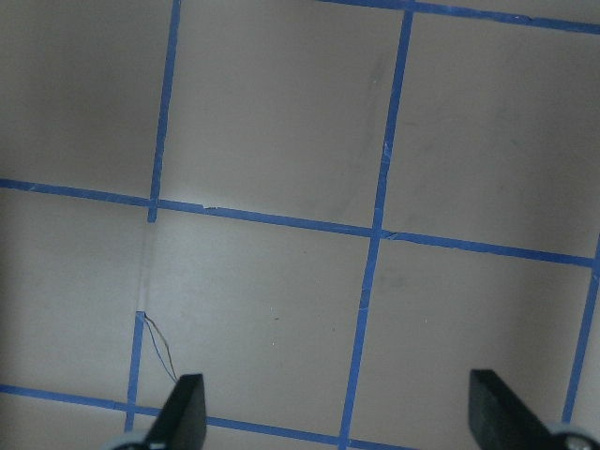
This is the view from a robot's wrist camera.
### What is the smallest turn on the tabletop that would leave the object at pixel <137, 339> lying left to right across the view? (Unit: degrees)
83 deg

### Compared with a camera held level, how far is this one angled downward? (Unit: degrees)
84 deg

